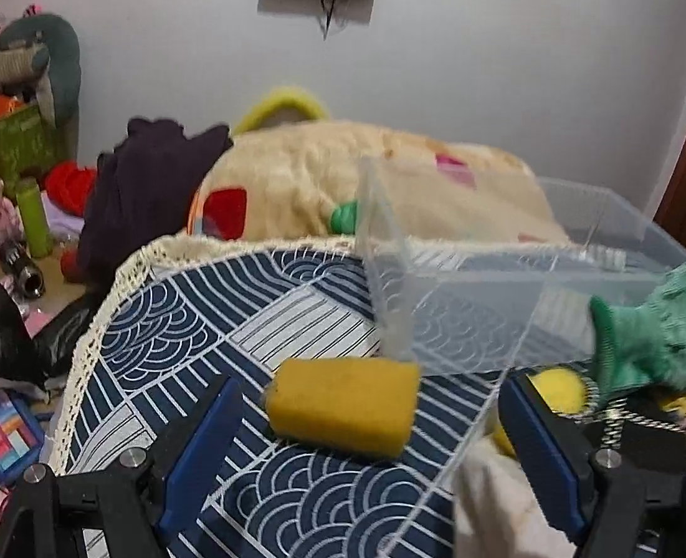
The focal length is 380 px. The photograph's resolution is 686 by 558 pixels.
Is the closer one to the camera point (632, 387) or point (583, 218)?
point (632, 387)

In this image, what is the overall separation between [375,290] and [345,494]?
119 millimetres

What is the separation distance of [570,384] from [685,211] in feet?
7.484

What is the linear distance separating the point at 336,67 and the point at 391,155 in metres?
0.818

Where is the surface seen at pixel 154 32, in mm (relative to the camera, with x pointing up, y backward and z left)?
(911, -1090, 724)

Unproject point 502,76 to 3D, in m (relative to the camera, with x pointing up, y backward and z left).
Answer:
(0.840, -1.329, -0.645)

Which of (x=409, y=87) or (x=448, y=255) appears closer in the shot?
(x=448, y=255)

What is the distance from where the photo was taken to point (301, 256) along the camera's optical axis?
30.2 cm

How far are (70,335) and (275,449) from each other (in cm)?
47.0

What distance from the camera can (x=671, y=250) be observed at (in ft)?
0.751

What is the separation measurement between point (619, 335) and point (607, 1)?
1.889m

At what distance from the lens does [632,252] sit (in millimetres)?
279

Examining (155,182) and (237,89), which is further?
(237,89)

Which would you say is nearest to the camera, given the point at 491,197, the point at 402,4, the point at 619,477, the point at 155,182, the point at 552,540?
the point at 619,477

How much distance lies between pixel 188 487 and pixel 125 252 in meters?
0.560

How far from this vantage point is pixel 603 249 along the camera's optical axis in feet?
1.050

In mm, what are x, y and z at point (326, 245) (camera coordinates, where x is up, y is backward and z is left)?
(28, -324, 14)

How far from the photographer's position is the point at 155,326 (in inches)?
8.77

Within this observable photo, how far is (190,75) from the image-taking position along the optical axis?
4.009 feet

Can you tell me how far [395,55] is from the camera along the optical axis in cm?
126.4

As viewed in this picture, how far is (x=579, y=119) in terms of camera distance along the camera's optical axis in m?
1.451

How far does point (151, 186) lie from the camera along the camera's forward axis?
566 mm

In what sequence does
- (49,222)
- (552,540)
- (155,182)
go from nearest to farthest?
1. (552,540)
2. (155,182)
3. (49,222)
